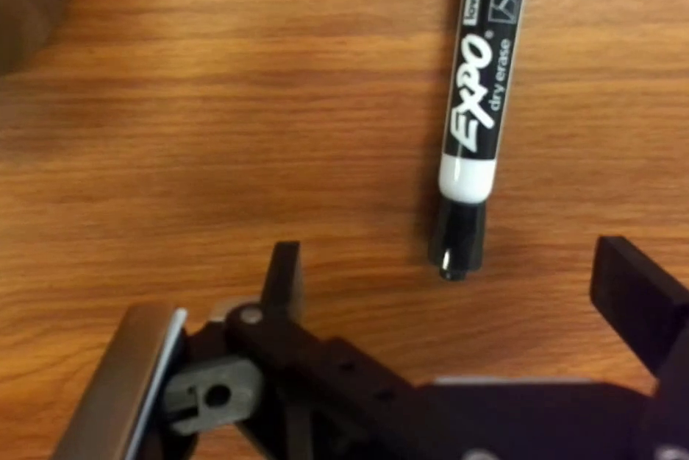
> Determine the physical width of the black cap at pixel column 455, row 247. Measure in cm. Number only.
1.9
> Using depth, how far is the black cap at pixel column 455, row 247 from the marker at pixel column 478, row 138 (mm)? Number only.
41
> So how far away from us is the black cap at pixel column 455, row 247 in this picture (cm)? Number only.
19.6
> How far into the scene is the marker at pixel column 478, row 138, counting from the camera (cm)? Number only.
18.2
